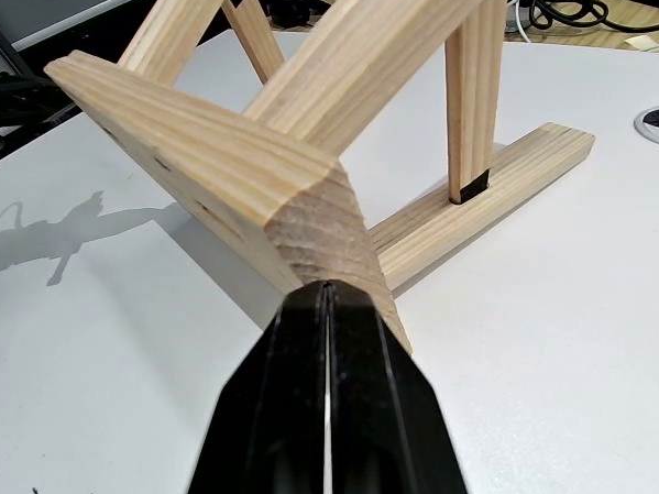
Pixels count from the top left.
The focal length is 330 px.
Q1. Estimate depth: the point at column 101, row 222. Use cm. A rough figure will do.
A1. 36 cm.

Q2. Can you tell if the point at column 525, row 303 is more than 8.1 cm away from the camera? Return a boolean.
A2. True

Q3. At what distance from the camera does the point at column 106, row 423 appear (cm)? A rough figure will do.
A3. 20 cm.

